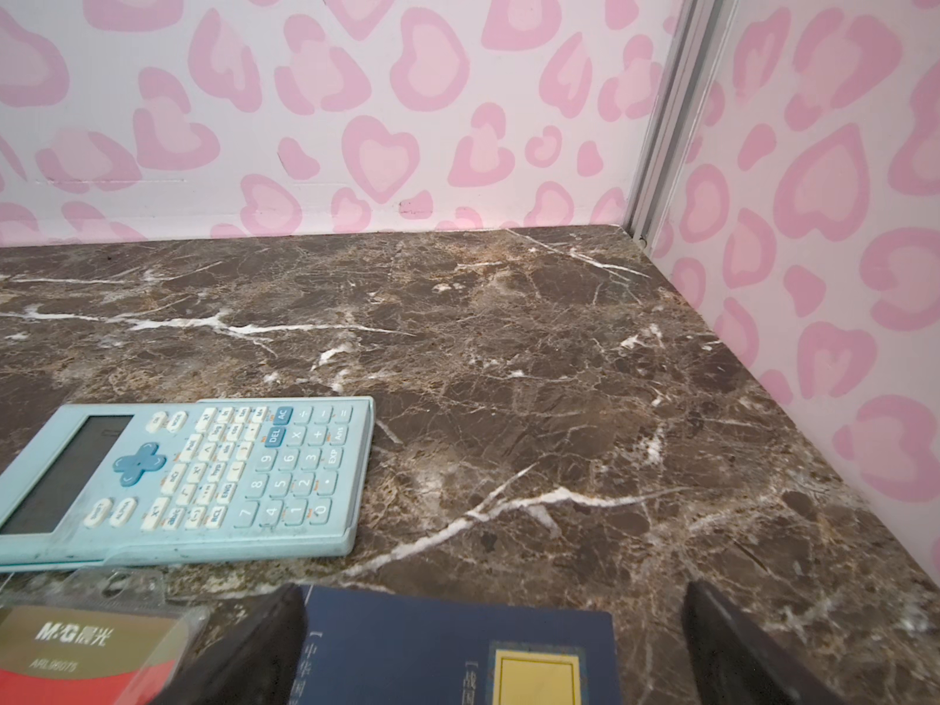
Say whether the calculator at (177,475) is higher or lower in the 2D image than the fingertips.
higher

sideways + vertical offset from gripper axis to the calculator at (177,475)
15.2cm left; 4.5cm down

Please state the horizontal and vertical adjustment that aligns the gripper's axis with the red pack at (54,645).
16.5cm left; 7.0cm down

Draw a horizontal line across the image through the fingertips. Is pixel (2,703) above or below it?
below

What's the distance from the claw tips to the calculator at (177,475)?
17.8cm

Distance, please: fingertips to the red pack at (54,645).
18.1cm

